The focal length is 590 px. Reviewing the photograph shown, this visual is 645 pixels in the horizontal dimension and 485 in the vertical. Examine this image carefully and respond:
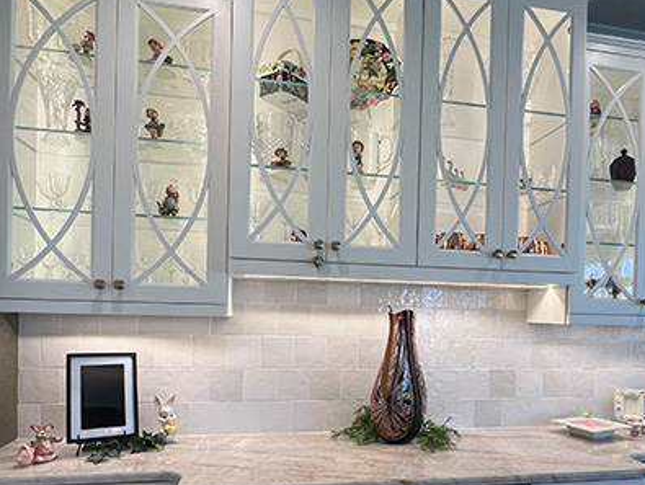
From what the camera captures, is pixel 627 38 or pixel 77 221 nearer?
pixel 77 221

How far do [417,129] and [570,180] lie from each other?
652mm

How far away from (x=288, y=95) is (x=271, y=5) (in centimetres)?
30

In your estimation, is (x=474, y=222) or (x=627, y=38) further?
(x=627, y=38)

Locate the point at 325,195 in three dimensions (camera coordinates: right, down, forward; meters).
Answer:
(0.02, -0.15, 2.11)

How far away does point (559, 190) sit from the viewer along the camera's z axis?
2.28 metres

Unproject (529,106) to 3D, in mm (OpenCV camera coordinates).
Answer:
(810, -514, 2308)

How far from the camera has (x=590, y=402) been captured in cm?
263

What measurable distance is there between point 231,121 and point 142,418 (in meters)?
1.18

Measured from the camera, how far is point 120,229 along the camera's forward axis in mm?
2098

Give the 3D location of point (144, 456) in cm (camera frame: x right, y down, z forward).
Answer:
(-60, 73, 200)

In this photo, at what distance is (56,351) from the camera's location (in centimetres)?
232

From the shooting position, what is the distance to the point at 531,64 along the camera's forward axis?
2298 millimetres

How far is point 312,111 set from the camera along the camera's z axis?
84.1 inches

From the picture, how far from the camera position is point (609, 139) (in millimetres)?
2463

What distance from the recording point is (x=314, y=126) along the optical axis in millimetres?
2126

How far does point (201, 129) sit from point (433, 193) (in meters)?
0.85

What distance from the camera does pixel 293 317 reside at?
245 centimetres

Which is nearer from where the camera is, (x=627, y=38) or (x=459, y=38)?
(x=459, y=38)

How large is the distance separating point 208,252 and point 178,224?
0.14m

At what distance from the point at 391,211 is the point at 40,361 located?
144 cm
